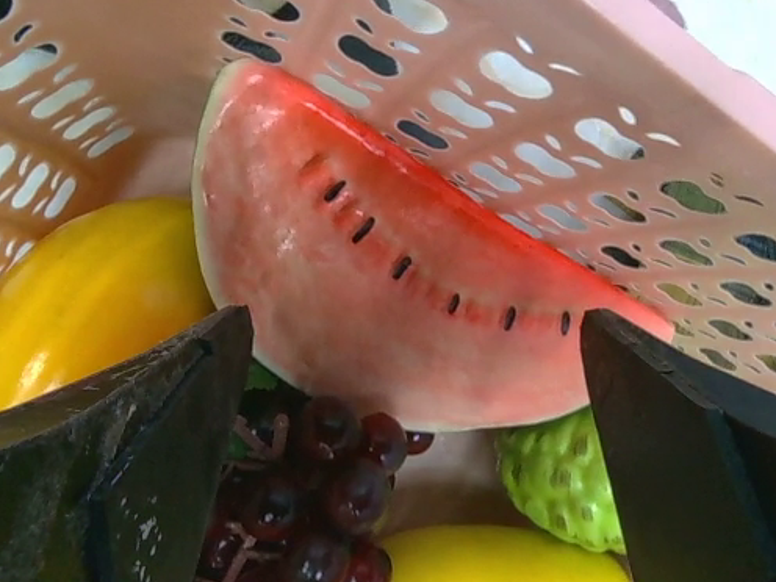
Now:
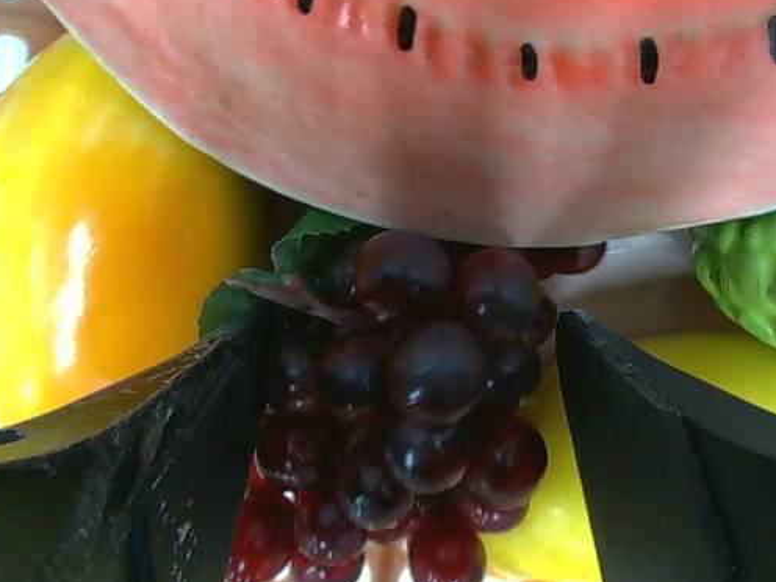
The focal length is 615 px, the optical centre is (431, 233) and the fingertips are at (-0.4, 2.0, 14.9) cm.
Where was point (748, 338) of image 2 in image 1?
[525, 525]
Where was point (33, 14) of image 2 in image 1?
[89, 172]
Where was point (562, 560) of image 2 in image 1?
out of view
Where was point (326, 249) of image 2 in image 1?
[255, 404]
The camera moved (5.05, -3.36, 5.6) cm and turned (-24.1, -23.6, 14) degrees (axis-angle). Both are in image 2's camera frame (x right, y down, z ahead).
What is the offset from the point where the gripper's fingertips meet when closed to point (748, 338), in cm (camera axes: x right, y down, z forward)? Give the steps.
Same point in image 1: (525, 525)
Lens distortion: small
Without the rotation = (525, 525) rotated by (24.1, 23.6, -14) degrees = (840, 205)
Parallax in y = 205 - 338 = -133 px
Pixels from centre = 205 - 233 = -28 px
Depth = (focal length * move down - pixels from centre * move ahead) / parallax = (615 * (-3.36) - (-28) * 5.6) / (-133) = (-2066.4 - (-156.8)) / (-133) = -1909.6 / (-133) = 14.4 cm
Right of the camera = (x - centre x) * depth / focal length = (748 - 431) * 14.4 / 615 = 7.4 cm
Down from the camera = (y - centre y) * depth / focal length = (338 - 233) * 14.4 / 615 = 2.5 cm
From the fingertips = (right, down, depth) - fingertips = (7.4, 2.5, 14.4) - (-0.4, 2.0, 14.9) = (7.8, 0.5, -0.5) cm
Would closing now pinch that exact spot? no
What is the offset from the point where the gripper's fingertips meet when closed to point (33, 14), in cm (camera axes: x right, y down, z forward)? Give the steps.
Same point in image 1: (89, 172)
Lens distortion: small
Without the rotation = (89, 172) rotated by (24.1, 23.6, -14) degrees = (318, -32)
Parallax in x = 318 - 33 = 285 px
Pixels from centre = 318 - 431 = -113 px
Depth = (focal length * move right - pixels from centre * move ahead) / parallax = (615 * 5.05 - (-113) * 5.6) / 285 = (3105.75 - (-632.8)) / 285 = 3738.55 / 285 = 13.1 cm
Right of the camera = (x - centre x) * depth / focal length = (33 - 431) * 13.1 / 615 = -8.5 cm
Down from the camera = (y - centre y) * depth / focal length = (14 - 233) * 13.1 / 615 = -4.7 cm
From the fingertips = (right, down, depth) - fingertips = (-8.5, -4.7, 13.1) - (-0.4, 2.0, 14.9) = (-8.1, -6.7, -1.8) cm
Would closing now pinch that exact spot? no
